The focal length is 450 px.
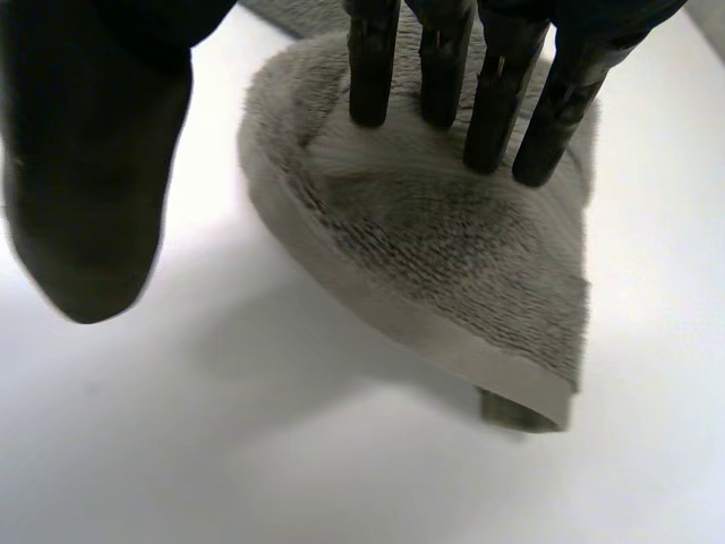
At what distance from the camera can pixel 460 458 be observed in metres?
0.216

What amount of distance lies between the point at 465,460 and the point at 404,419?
0.121 ft

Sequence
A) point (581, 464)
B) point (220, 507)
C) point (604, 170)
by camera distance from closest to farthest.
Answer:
point (220, 507) < point (581, 464) < point (604, 170)

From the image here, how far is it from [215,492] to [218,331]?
0.214 ft

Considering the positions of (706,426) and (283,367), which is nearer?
(283,367)

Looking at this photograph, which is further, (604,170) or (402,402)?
(604,170)

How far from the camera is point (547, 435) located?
0.242 meters

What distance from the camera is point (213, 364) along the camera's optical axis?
19.3 cm

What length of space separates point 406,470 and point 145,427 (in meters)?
0.114

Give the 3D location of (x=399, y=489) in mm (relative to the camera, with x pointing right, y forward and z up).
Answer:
(18, 201, -100)

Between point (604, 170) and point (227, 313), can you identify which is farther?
point (604, 170)

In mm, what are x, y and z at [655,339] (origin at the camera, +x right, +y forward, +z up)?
(203, 302, -49)

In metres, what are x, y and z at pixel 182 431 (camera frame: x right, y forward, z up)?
(-0.071, 0.180, -0.066)

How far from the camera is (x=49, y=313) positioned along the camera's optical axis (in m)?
0.180

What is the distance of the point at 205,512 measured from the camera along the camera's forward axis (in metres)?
0.174

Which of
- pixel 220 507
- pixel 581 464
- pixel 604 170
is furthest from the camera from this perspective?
pixel 604 170

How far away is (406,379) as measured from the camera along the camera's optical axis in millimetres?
220

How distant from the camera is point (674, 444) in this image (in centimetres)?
27.2

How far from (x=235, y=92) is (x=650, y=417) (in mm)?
312

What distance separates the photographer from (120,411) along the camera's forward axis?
0.176 m

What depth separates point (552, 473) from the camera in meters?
0.234

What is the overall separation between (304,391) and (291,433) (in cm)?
1.9

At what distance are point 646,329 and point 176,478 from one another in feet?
0.987
